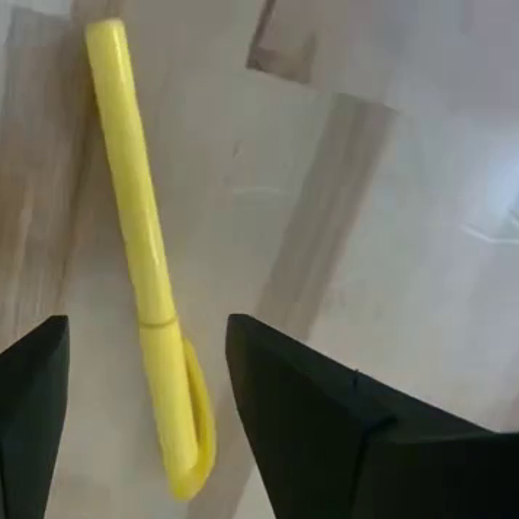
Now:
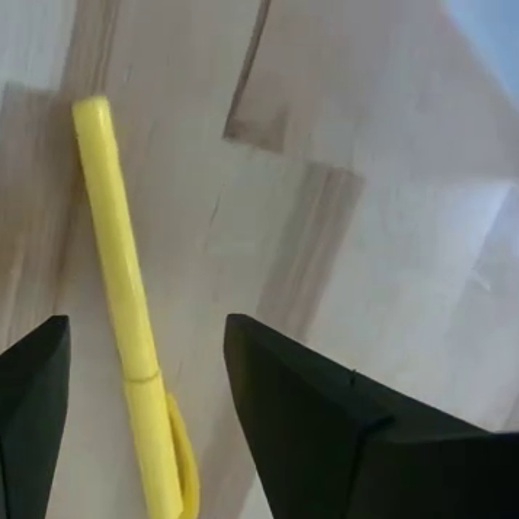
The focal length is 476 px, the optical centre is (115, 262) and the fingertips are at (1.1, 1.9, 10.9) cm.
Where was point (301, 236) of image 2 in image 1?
[328, 176]
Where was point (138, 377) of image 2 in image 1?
[154, 322]
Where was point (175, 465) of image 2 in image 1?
[190, 415]
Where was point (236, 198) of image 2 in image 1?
[259, 133]
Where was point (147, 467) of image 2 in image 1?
[162, 417]
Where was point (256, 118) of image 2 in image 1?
[282, 46]
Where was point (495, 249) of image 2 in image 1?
out of view
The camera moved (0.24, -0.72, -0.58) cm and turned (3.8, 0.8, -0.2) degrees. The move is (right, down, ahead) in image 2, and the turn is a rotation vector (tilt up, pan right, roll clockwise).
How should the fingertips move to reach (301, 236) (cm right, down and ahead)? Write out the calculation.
Same point in image 1: (328, 176)
Lens distortion: small
With the camera's turn undone = (328, 176) rotated by (-3.8, -0.8, 0.2) degrees = (318, 209)
Shift in y = 209 − 236 = -27 px
Pixels from centre = 209 − 262 = -53 px
Depth = (focal length × move down − pixels from centre × move ahead) ÷ shift = (476 × (-0.72) − (-53) × (-0.58)) ÷ (-27) = (-342.72 − 30.74) ÷ (-27) = -373.46 ÷ (-27) = 13.8 cm
Right of the camera = (x − centre x) × depth ÷ focal length = (301 − 115) × 13.8 ÷ 476 = 5.4 cm
Down from the camera = (y − centre y) × depth ÷ focal length = (236 − 262) × 13.8 ÷ 476 = -0.8 cm
Offset = (right, down, depth) − fingertips = (5.4, -0.8, 13.8) − (1.1, 1.9, 10.9) = (4.3, -2.7, 2.9) cm
Would the fingertips close on that exact spot? no
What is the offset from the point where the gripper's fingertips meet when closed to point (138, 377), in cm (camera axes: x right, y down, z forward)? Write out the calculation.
Same point in image 1: (154, 322)
Lens distortion: small
With the camera's turn undone = (154, 322) rotated by (-3.8, -0.8, 0.2) degrees = (147, 354)
Shift in y = 354 − 377 = -23 px
Pixels from centre = 354 − 262 = 92 px
Depth = (focal length × move down − pixels from centre × move ahead) ÷ shift = (476 × (-0.72) − 92 × (-0.58)) ÷ (-23) = (-342.72 − (-53.36)) ÷ (-23) = -289.36 ÷ (-23) = 12.6 cm
Right of the camera = (x − centre x) × depth ÷ focal length = (138 − 115) × 12.6 ÷ 476 = 0.6 cm
Down from the camera = (y − centre y) × depth ÷ focal length = (377 − 262) × 12.6 ÷ 476 = 3.0 cm
Offset = (right, down, depth) − fingertips = (0.6, 3.0, 12.6) − (1.1, 1.9, 10.9) = (-0.5, 1.1, 1.7) cm
Would the fingertips close on that exact spot? maybe
